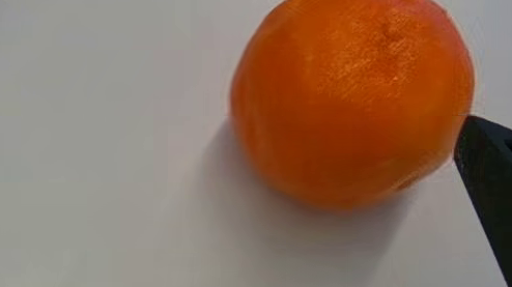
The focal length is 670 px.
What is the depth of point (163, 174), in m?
0.257
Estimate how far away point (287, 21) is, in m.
0.207
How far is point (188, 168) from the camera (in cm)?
25.8
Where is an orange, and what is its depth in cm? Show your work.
Pixel: (351, 88)
Edge pixels: (244, 155), (456, 27)
Apparent size = √((456 − 244)² + (155 − 27)²) = 248 px
True size ≈ 7.6 cm
Depth = focal length × true size ÷ apparent size = 670 × 7.6 ÷ 248 = 20.5 cm
